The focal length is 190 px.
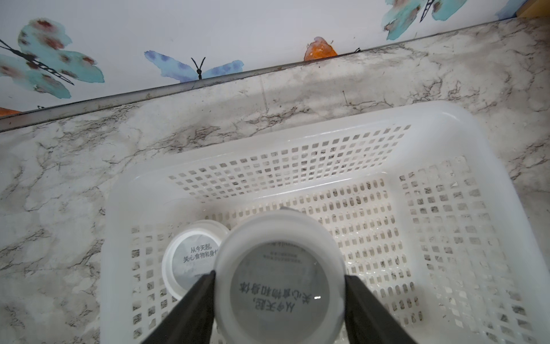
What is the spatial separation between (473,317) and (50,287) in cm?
49.7

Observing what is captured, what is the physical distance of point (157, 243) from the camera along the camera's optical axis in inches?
7.89

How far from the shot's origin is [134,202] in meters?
0.18

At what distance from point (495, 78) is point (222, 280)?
458 mm

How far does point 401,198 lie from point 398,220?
0.03m

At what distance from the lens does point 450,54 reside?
0.31 meters

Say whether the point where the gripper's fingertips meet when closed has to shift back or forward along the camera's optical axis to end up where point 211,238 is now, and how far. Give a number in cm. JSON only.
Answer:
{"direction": "forward", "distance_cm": 8.6}

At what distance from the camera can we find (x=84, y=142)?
30.1cm

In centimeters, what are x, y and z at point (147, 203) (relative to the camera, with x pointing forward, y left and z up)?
(19.2, 13.0, -2.7)

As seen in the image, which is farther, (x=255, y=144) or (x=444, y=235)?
(x=444, y=235)

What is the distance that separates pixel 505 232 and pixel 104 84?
20.36 inches

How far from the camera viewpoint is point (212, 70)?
1.046ft

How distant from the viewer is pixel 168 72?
0.31 m

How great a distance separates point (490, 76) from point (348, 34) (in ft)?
0.75

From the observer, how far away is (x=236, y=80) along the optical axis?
31.4 cm

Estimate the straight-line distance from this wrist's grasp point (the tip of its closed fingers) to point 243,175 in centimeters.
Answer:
13.4

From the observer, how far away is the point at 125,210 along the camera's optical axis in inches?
6.90

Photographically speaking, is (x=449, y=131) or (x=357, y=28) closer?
(x=449, y=131)

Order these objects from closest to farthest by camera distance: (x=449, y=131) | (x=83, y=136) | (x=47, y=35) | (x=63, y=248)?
1. (x=449, y=131)
2. (x=47, y=35)
3. (x=63, y=248)
4. (x=83, y=136)

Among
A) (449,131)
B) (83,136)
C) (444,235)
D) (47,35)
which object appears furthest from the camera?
(83,136)

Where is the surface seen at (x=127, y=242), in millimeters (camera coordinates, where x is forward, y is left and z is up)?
(171, 134, -56)

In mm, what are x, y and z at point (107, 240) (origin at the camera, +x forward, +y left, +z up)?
(166, 147, -53)

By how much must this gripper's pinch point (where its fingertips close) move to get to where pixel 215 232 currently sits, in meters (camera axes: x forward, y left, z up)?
(0.088, 0.059, 0.000)

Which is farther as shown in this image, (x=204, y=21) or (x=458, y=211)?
(x=204, y=21)

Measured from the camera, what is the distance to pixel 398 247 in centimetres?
25.3

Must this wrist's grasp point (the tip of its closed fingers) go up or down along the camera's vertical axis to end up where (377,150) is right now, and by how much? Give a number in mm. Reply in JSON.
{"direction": "up", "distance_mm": 77}

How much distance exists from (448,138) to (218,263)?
0.22 meters
